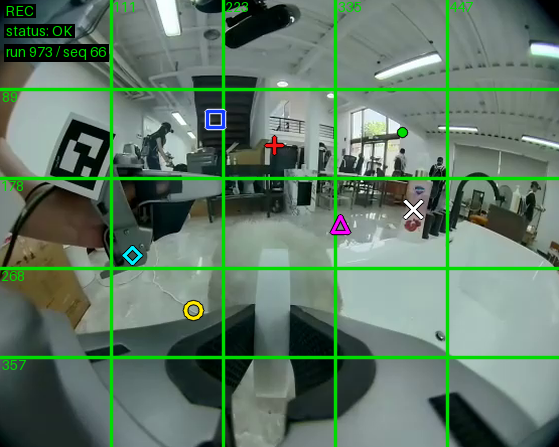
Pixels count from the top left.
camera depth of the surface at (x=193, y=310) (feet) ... 2.4
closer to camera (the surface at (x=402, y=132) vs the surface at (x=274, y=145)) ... surface at (x=274, y=145)
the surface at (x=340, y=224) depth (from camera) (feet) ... 7.8
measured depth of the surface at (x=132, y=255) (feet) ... 0.4
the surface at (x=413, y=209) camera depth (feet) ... 1.2
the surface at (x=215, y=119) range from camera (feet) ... 10.9
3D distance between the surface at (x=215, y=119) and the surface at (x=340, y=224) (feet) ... 12.6
